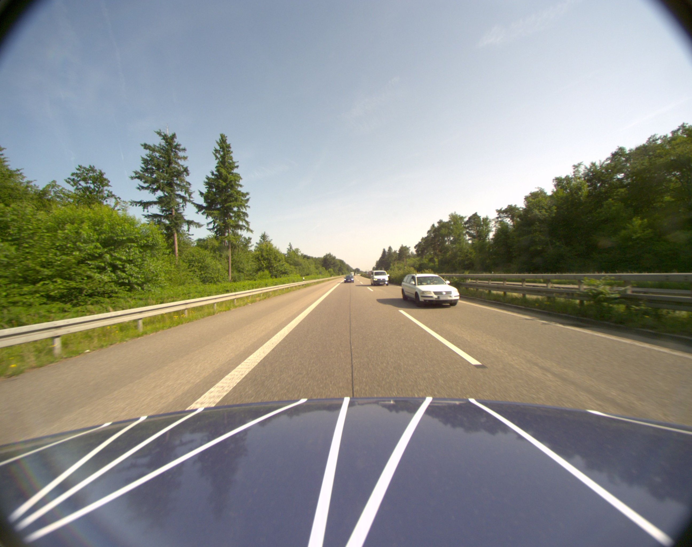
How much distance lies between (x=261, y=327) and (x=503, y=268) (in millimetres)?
64171

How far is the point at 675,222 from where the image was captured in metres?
27.0

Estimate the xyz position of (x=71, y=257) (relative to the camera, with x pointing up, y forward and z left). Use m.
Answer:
(0.63, 8.44, 9.59)

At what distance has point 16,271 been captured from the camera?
699 centimetres

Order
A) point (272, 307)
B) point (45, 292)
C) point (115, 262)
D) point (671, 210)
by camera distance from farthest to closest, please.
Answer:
point (671, 210) > point (272, 307) > point (115, 262) > point (45, 292)

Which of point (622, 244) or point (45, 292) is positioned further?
point (622, 244)

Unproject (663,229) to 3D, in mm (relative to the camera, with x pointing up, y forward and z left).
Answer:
(5218, 27406, -35671)

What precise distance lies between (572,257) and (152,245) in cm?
4986

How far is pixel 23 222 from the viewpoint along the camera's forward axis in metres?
7.85

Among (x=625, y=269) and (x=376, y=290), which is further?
(x=625, y=269)

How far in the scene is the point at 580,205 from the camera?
3566 centimetres

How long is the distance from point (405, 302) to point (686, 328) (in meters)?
9.23

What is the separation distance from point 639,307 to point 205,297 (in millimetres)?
15669

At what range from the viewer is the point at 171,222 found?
42.8 meters

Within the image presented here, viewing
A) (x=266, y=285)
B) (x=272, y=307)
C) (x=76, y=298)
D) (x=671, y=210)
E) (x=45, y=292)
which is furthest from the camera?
(x=671, y=210)

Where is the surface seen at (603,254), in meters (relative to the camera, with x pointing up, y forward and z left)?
(2.74, 30.17, -31.81)

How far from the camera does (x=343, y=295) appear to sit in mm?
18666

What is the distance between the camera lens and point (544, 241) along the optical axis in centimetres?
4338

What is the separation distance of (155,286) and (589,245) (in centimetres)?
5269

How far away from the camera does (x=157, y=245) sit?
11116mm

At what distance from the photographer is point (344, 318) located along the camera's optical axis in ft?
30.3

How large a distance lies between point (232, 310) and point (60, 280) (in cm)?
569

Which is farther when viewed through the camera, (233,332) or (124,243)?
(124,243)
